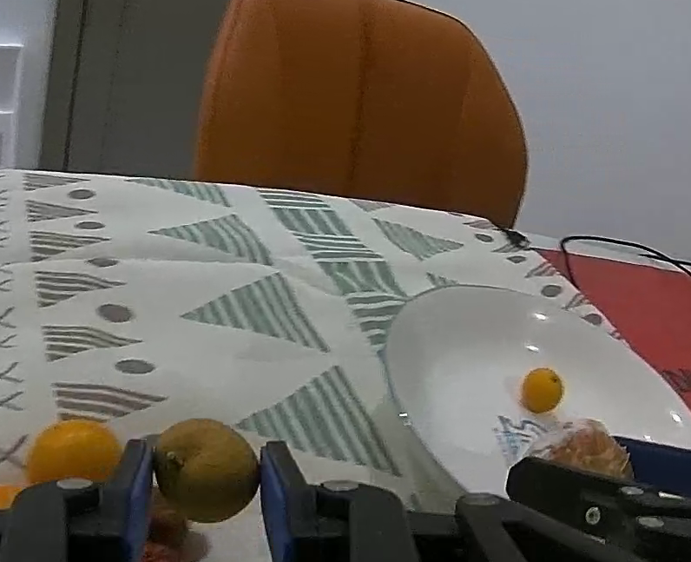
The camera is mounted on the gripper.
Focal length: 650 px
Could you work out the distance between the surface at (x=88, y=107) and the surface at (x=294, y=415), in centimetres? Round it. Say it as you would aloud.
one hundred forty-seven centimetres
Estimate depth: the surface at (x=73, y=286). Use centimetres. Round it. Say it as you would aloud.
thirty-two centimetres
Quick one: depth of the surface at (x=580, y=515), in centimetres? Round it. Say it as you would aloud.
seventeen centimetres
How much farther off is the surface at (x=483, y=382) than the surface at (x=601, y=519), in centimetres? Round it. Say it as you would aloud.
twenty centimetres
Kindly provide the distance between the surface at (x=601, y=519) and the surface at (x=73, y=286). Use centimetres. Round it. Say it as you would aloud.
twenty-eight centimetres
What is the distance between the camera and the surface at (x=15, y=251), in centimetres? Round it. Say it as you would aloud.
thirty-three centimetres
Which one is more in the foreground, the surface at (x=88, y=107) or the surface at (x=294, y=415)?
the surface at (x=294, y=415)
